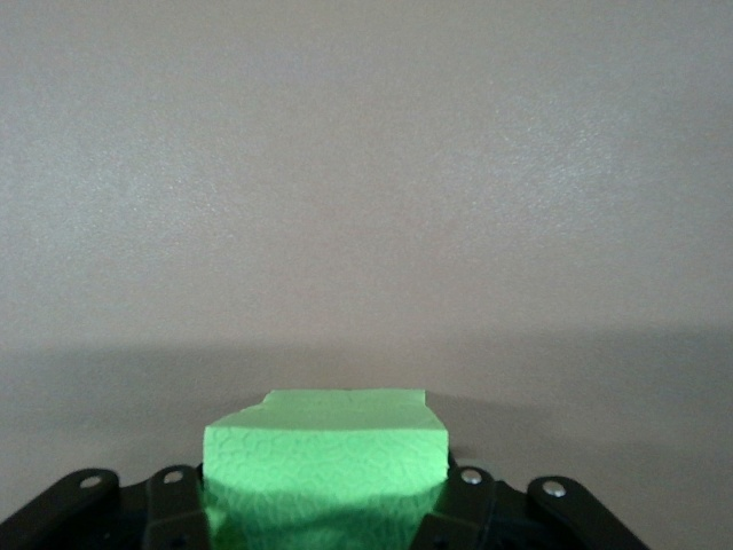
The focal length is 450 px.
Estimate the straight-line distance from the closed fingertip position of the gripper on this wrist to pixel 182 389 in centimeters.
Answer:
6.4

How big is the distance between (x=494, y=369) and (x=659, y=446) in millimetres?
65

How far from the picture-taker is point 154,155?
0.165 m

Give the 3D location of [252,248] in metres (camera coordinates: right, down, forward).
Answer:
(-0.043, -0.012, 0.164)

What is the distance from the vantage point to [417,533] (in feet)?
0.282

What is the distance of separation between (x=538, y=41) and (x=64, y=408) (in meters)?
0.223

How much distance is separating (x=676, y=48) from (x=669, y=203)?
0.055 metres

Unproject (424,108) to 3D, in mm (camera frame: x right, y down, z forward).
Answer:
(20, -62, 160)

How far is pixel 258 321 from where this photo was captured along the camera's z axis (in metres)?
0.165

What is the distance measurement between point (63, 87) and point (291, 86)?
0.285ft

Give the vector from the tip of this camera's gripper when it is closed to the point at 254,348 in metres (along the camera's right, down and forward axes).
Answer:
(-0.032, -0.037, 0.001)

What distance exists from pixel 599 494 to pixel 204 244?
171 millimetres

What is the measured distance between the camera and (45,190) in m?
0.167

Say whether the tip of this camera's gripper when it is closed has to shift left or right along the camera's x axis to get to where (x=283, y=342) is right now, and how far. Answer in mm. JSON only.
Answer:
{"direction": "left", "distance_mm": 22}

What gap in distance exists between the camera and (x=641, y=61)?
6.16 inches

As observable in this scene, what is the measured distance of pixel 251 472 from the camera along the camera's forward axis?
10.6cm

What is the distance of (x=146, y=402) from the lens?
167 millimetres

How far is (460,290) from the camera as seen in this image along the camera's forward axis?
0.161 meters

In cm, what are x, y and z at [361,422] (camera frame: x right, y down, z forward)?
(-0.2, 3.7, 11.5)

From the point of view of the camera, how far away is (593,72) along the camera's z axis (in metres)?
0.157

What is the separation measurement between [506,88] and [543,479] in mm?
128

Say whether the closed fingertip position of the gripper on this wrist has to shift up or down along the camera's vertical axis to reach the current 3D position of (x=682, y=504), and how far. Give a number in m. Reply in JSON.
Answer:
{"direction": "down", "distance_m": 0.018}
